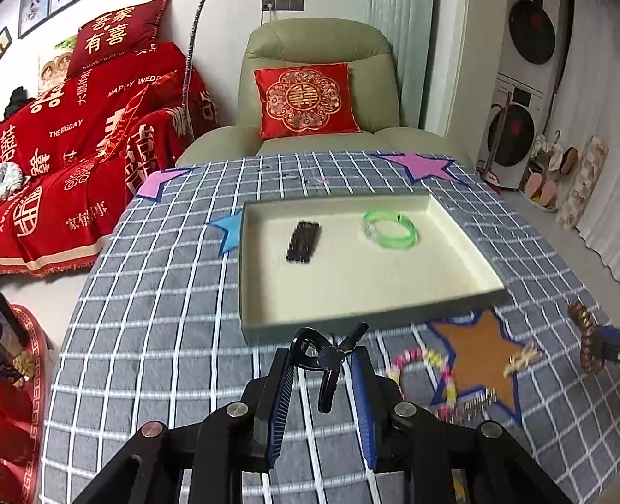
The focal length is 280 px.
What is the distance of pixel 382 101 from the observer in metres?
1.224

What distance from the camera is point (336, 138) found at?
105.3 cm

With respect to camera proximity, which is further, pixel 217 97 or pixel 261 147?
pixel 217 97

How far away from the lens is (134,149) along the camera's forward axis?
853 millimetres

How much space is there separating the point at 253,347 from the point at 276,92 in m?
1.141

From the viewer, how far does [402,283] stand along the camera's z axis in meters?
0.317

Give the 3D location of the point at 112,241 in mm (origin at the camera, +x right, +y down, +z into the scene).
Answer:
(-319, -26, 382)

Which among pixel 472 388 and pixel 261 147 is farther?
pixel 261 147

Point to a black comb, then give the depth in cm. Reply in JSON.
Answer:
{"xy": [302, 242], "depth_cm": 36.1}

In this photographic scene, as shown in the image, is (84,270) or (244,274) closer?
(244,274)

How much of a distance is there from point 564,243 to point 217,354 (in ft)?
7.232

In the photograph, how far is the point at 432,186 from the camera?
20.85 inches

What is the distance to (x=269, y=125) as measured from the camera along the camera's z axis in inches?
43.26

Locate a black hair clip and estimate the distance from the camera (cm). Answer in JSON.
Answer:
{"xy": [326, 363], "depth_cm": 11.8}

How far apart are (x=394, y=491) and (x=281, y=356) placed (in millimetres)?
160

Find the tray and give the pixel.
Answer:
(366, 315)

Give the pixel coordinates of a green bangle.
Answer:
[389, 230]

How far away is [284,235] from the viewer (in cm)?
38.4

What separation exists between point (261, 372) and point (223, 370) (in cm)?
3.6

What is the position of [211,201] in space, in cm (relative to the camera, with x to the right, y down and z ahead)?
(-17.1, -9.1, 46.8)

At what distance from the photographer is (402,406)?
0.242 feet
